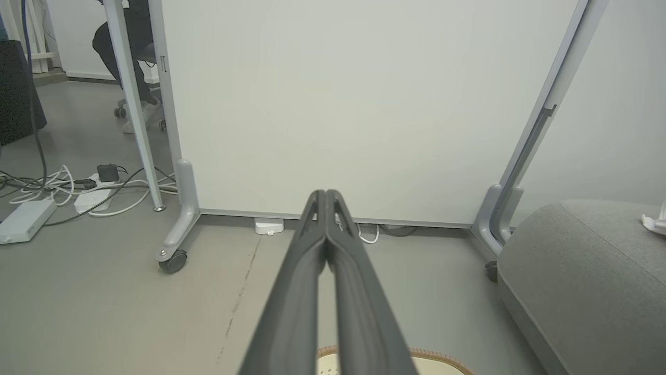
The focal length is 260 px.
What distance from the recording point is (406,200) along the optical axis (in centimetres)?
82.1

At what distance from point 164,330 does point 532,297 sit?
79.4 cm

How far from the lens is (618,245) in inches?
16.24

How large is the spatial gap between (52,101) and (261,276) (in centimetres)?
245.3

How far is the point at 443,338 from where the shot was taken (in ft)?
1.948

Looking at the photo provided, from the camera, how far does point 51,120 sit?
1549 millimetres

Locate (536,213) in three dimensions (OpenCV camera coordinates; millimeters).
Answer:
(474, 80, 582)

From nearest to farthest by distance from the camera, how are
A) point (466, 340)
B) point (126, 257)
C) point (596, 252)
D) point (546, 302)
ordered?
1. point (596, 252)
2. point (546, 302)
3. point (466, 340)
4. point (126, 257)

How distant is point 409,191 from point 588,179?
0.610 metres

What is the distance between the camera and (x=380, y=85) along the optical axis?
648mm

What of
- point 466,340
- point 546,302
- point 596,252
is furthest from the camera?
point 466,340

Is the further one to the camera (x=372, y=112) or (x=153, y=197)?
(x=153, y=197)

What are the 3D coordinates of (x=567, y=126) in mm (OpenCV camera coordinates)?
(686, -156, 723)

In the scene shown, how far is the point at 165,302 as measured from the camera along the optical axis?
594mm

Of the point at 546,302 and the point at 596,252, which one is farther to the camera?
the point at 546,302

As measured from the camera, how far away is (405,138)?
2.361 feet

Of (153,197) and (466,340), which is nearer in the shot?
(466,340)

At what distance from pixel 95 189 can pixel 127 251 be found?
39.1cm

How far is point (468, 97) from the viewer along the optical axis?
67.2 cm

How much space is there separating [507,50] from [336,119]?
1.507 ft

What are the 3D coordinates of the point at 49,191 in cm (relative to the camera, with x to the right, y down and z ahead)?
(-104.2, 4.4, 87.9)

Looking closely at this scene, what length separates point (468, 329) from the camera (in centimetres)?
62.0

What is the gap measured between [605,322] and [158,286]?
3.002 ft
